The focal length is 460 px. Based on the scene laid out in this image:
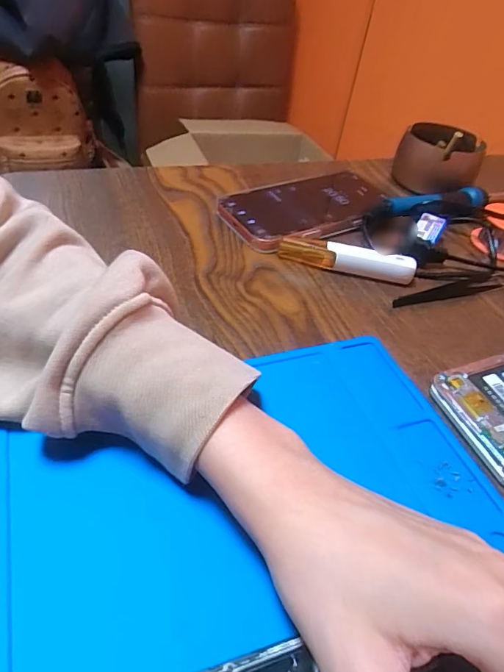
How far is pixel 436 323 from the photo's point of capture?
0.332 meters

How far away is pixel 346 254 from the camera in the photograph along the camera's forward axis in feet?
1.165

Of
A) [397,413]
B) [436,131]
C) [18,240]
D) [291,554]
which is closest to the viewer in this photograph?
[291,554]

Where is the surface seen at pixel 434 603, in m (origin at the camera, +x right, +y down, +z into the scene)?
(0.056, 0.082, 0.141)

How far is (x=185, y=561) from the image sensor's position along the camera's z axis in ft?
0.633

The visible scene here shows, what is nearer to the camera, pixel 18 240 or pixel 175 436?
pixel 175 436

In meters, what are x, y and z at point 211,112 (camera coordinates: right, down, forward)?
(-0.105, -0.587, 1.203)

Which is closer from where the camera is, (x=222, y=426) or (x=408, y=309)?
(x=222, y=426)

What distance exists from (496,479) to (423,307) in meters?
0.141

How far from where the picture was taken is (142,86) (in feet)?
3.644

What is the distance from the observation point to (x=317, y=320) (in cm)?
31.7

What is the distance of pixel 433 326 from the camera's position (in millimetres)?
328

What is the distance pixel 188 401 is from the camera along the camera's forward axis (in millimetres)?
191

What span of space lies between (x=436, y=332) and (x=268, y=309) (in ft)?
0.394

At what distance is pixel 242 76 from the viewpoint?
1165mm

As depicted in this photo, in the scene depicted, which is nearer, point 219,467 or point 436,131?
point 219,467

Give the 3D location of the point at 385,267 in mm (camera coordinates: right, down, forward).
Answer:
(103, -53, 354)

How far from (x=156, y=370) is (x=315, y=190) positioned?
308 millimetres

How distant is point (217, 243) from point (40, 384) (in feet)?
0.701

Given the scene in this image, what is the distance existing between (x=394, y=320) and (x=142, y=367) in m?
0.201

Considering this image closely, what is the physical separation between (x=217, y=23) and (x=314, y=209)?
3.045 feet

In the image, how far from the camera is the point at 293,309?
12.72 inches

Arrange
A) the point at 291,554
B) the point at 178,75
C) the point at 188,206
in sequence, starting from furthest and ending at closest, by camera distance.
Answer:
the point at 178,75 → the point at 188,206 → the point at 291,554
